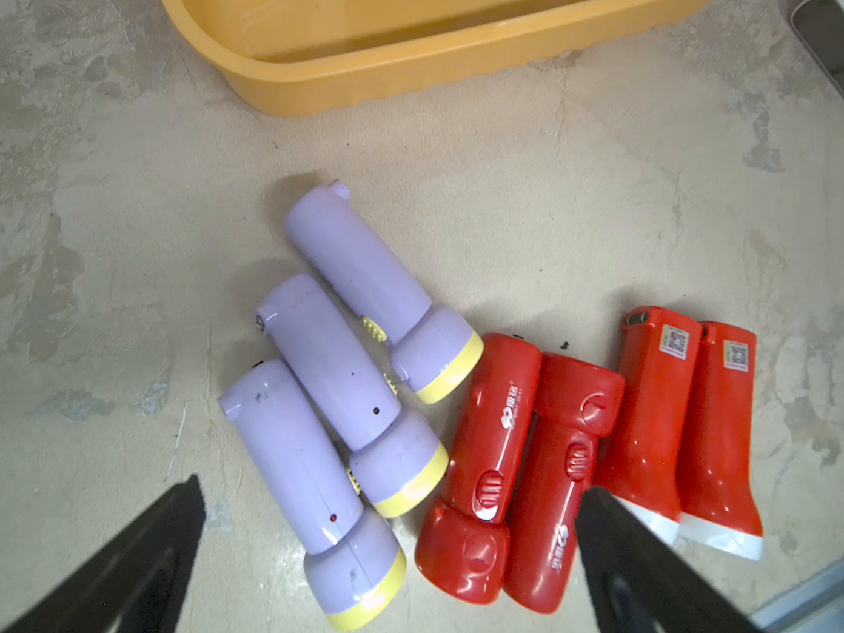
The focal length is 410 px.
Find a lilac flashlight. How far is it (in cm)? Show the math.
Location: (433, 342)
Endpoints: (299, 200), (461, 381)
Size in pixels = sqrt((461 - 299)**2 + (381 - 200)**2) = 243 px
Physical size ~ 11.8 cm
Distance = focal length * physical size / size in pixels = 410 * 11.8 / 243 = 19.9 cm
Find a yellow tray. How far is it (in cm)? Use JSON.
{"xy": [333, 16], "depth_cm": 25.1}
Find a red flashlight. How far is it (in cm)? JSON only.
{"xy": [579, 390], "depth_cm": 20.9}
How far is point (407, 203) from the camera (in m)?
0.249
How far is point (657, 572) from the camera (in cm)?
7.1
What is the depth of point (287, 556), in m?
0.220
